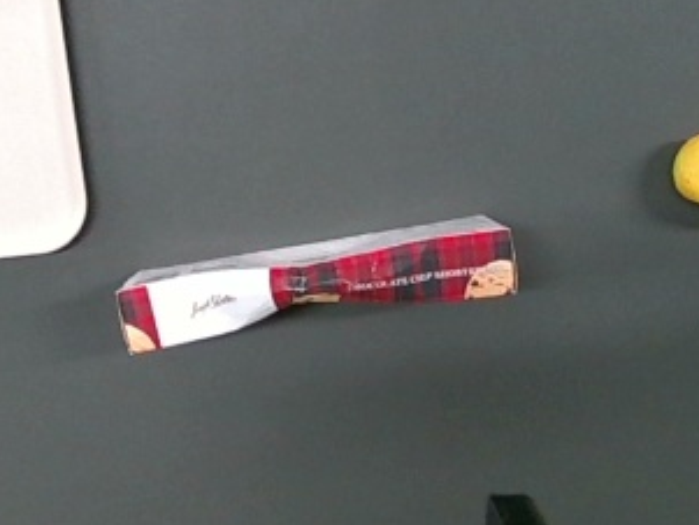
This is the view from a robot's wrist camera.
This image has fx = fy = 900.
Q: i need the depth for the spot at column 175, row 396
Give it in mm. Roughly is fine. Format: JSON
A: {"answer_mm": 577}
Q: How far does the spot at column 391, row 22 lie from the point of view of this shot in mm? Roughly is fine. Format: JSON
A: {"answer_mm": 543}
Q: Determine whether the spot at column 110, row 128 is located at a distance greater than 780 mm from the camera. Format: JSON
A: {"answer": false}
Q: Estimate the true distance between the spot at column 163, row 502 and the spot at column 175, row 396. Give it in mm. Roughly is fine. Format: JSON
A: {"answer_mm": 73}
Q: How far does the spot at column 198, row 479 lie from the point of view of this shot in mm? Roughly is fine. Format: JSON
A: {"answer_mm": 589}
